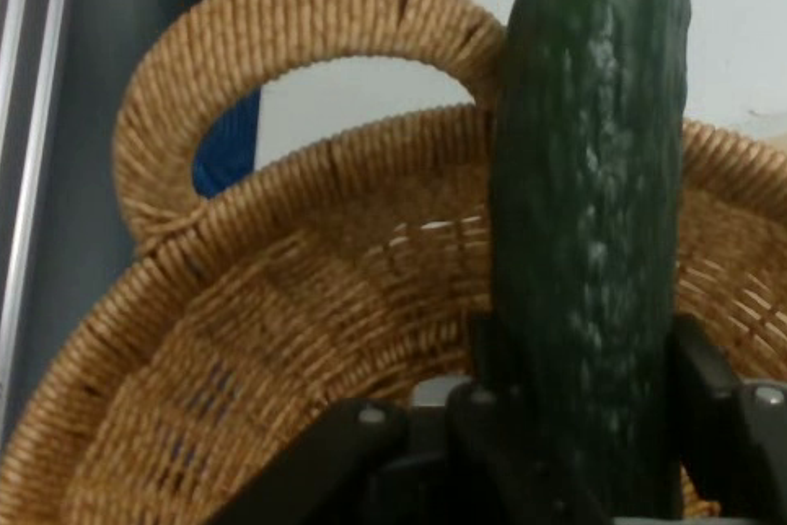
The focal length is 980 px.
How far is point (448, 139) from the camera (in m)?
0.251
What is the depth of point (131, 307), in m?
0.248
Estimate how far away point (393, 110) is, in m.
0.353
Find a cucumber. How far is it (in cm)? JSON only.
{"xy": [587, 157], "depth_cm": 15.8}
